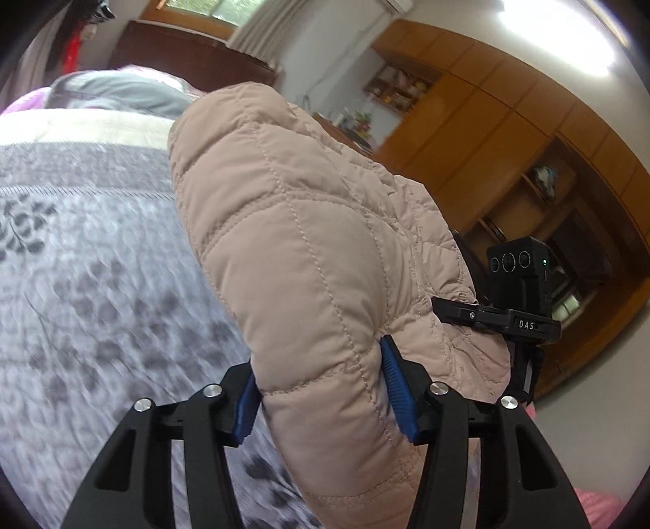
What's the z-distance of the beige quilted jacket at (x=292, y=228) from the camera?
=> roughly 3.6in
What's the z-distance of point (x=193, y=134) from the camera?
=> roughly 3.9in
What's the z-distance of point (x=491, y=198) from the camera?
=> roughly 52.4in
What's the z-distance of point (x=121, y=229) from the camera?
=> roughly 7.8in
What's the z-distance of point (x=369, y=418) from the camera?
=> roughly 3.3in
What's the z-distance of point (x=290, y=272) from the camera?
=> roughly 3.5in
